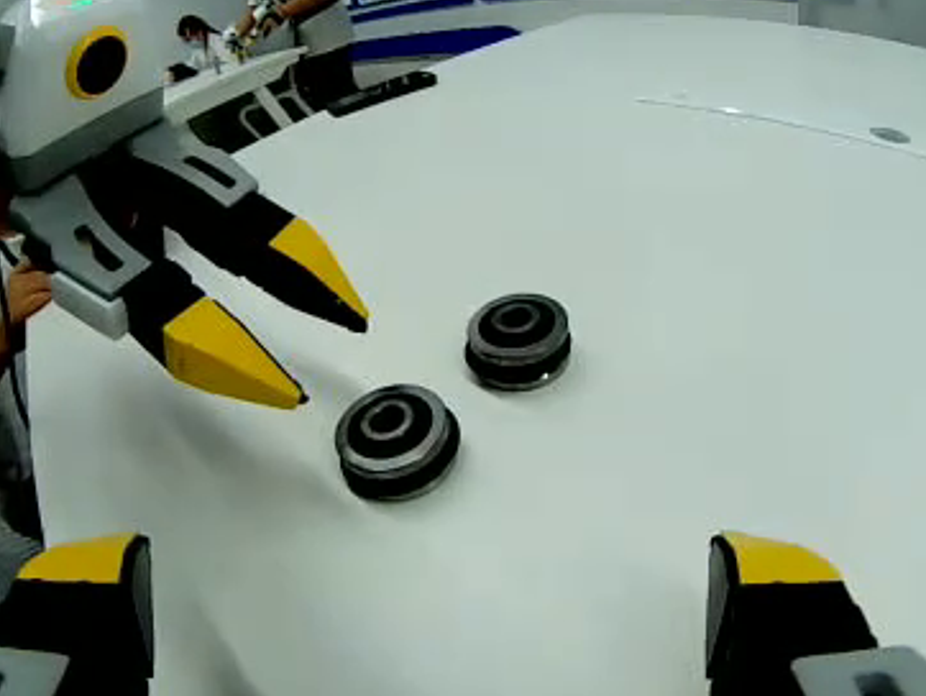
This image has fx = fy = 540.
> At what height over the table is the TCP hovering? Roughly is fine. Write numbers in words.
four centimetres
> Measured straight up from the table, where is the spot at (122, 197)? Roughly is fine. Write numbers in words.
eleven centimetres
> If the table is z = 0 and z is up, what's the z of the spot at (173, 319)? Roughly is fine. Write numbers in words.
eight centimetres
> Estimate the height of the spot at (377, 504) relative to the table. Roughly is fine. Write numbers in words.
zero centimetres
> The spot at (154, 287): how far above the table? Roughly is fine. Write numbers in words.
nine centimetres
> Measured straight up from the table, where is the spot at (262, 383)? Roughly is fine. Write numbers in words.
six centimetres
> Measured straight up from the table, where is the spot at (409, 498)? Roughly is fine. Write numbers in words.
zero centimetres
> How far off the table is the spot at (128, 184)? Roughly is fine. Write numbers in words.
eleven centimetres
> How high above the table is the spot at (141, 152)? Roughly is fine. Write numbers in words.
twelve centimetres
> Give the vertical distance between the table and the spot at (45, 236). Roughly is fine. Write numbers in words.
twelve centimetres
